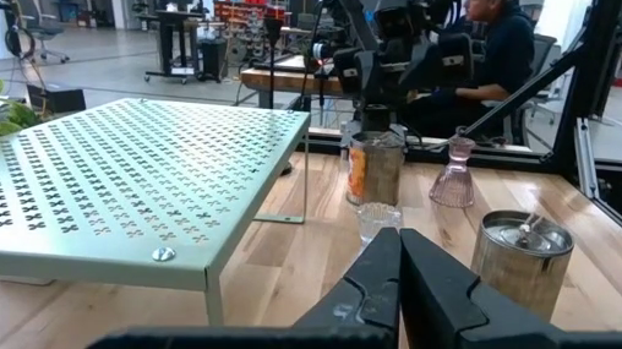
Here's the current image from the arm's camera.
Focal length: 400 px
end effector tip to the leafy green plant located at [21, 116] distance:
0.416 m
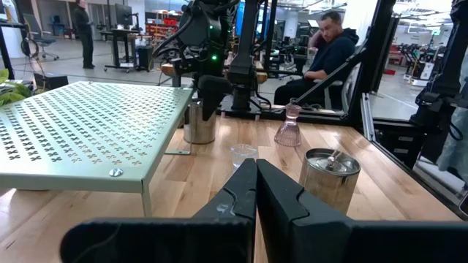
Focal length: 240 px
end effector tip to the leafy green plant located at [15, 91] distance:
0.408 m
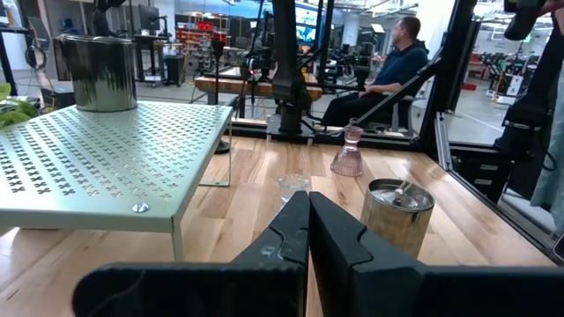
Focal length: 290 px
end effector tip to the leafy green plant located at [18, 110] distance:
0.408 m
